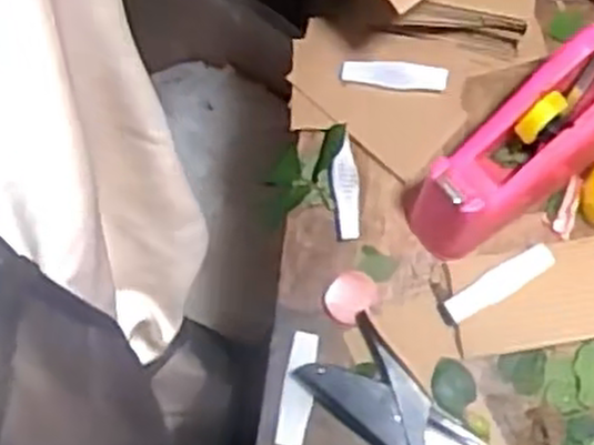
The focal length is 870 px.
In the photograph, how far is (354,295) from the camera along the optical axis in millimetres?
706

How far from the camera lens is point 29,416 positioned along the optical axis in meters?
0.31

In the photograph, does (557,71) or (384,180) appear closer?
(557,71)

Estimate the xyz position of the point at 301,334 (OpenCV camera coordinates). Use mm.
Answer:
(4, 90, 704)

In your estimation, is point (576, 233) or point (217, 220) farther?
point (217, 220)

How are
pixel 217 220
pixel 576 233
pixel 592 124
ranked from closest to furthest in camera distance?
pixel 592 124, pixel 576 233, pixel 217 220

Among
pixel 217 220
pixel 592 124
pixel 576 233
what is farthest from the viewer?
pixel 217 220

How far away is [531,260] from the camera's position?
684mm

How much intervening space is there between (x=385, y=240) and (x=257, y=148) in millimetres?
722

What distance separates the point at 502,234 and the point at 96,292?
439 mm

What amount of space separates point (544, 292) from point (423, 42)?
0.24 m

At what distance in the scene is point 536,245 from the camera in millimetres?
684

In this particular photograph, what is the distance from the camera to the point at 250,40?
1.35 m

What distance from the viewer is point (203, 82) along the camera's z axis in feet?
4.66

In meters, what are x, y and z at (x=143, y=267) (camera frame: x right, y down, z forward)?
(-0.079, 0.024, 0.466)

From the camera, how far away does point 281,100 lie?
1413 millimetres

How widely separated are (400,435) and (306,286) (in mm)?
141

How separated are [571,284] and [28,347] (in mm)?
495

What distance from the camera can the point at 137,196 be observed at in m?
0.42

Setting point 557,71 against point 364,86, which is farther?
point 364,86

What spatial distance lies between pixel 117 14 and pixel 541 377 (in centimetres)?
46.8

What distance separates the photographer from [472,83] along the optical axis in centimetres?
74.7

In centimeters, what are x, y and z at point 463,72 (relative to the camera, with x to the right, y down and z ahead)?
(14.1, -12.7, 73.2)
